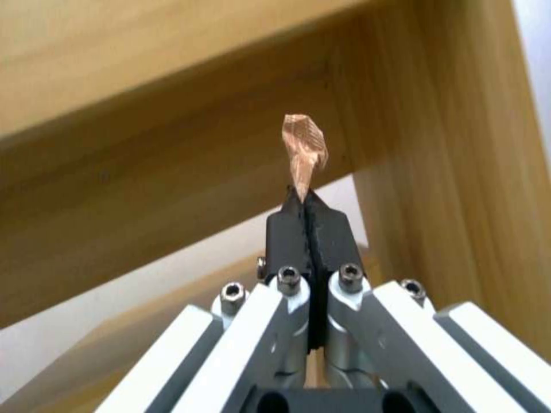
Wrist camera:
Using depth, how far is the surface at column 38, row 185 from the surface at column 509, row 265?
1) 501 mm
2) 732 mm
2
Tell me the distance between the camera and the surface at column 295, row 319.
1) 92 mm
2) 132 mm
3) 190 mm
1
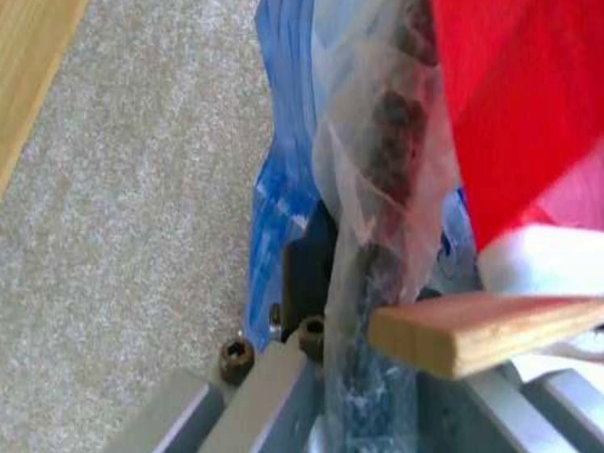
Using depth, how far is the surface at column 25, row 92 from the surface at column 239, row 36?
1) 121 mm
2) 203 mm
2
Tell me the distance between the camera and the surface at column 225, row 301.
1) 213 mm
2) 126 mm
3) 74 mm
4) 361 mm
4
